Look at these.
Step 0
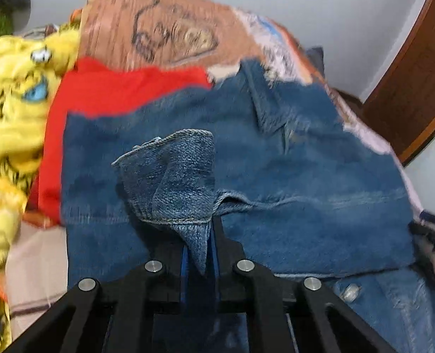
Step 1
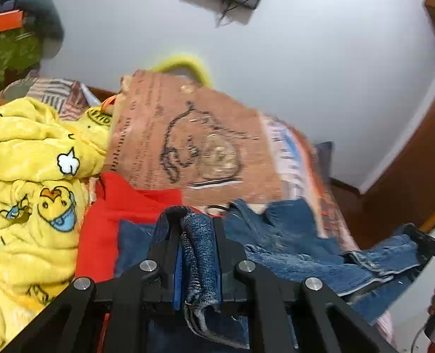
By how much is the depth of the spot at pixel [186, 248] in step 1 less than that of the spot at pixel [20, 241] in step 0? 60 millimetres.
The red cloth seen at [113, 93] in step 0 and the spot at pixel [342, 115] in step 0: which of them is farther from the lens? The spot at pixel [342, 115] in step 0.
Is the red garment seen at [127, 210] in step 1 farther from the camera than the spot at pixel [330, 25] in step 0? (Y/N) N.
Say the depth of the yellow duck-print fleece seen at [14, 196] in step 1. About 211 millimetres.
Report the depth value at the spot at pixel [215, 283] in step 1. About 75 millimetres.
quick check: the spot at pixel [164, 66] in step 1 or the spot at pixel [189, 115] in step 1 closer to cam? The spot at pixel [189, 115] in step 1.
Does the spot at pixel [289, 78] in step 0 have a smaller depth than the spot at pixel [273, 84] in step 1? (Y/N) Y.
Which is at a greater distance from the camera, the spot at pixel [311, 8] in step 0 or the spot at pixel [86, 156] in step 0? The spot at pixel [311, 8] in step 0.
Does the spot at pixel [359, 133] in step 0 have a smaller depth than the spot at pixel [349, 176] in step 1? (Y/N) Y.
